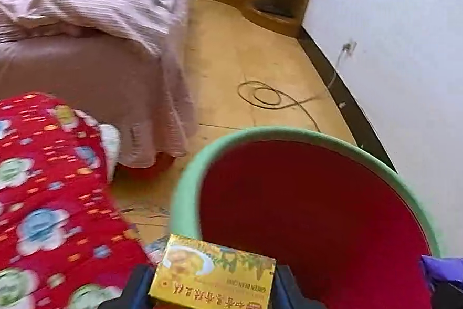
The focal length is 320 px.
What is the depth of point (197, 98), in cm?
138.9
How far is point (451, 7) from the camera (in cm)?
75.7
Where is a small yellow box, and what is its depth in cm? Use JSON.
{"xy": [203, 282], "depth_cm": 10.8}
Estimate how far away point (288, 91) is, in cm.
159.6
